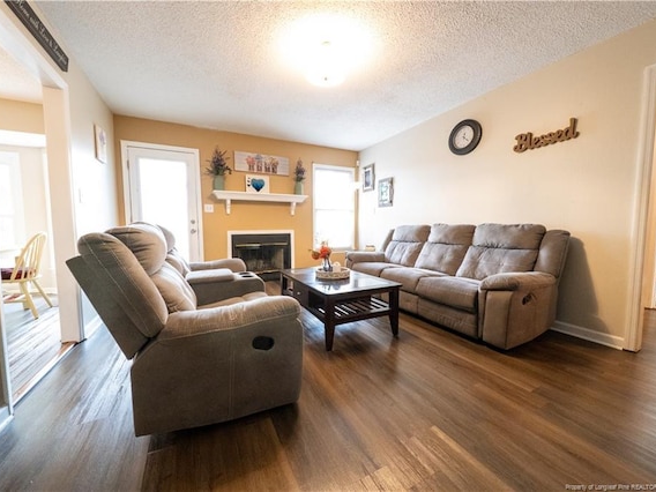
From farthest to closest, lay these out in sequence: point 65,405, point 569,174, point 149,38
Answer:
point 569,174
point 149,38
point 65,405

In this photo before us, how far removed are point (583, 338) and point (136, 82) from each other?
15.8ft

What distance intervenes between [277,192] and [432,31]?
3097mm

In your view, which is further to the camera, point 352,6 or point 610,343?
point 610,343

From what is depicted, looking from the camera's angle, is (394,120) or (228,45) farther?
(394,120)

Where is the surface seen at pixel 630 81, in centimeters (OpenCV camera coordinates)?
(227, -124, 211)

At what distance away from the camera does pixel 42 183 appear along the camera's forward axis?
365 centimetres

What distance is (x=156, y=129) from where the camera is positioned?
3696mm

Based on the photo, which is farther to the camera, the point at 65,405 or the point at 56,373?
the point at 56,373

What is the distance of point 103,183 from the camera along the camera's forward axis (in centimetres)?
294

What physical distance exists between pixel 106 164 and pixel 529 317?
4559mm

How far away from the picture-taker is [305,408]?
1.43m

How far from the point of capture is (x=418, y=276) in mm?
2723

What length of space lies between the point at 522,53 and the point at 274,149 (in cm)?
335

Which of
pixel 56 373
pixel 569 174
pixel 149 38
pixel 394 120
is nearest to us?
pixel 56 373

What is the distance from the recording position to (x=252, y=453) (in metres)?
1.14

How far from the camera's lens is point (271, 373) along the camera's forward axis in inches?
51.9

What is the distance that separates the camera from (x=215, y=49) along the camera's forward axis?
2180mm

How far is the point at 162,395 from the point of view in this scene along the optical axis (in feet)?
3.69

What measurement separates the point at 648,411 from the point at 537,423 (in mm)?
630

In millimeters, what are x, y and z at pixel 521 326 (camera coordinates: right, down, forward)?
(1456, 609, 2085)

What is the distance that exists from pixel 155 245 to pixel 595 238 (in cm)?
328

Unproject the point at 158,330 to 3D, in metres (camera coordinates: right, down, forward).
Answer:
(-0.71, 0.35, 1.09)
